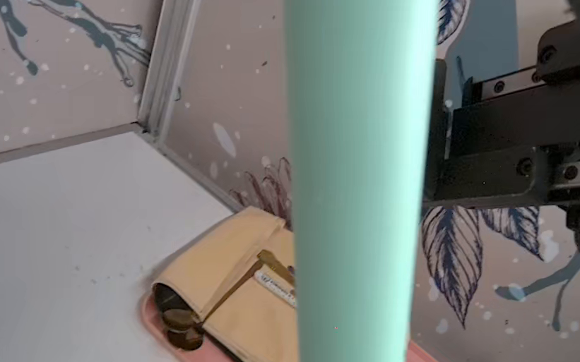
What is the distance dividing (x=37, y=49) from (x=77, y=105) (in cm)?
10.9

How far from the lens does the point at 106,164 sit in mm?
760

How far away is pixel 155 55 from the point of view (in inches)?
33.71

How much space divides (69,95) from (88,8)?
128 millimetres

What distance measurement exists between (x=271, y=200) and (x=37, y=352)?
0.438 meters

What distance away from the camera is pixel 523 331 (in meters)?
0.664

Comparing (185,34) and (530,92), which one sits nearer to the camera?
(530,92)

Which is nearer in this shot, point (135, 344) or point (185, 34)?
point (135, 344)

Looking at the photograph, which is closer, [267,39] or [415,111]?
[415,111]

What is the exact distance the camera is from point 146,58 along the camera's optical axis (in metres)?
0.884

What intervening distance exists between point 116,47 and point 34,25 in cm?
14.0

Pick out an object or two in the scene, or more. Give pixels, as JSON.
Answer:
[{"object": "skimmer", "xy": [362, 97]}]

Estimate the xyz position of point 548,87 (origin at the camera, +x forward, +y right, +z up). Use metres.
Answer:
(0.202, 0.115, 0.038)

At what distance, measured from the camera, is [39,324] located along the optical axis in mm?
516

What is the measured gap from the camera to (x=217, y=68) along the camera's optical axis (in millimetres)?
837

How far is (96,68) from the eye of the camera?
0.810 meters

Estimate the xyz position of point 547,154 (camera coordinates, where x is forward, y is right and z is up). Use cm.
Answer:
(19.5, 11.2, 1.1)

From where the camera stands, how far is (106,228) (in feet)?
2.154
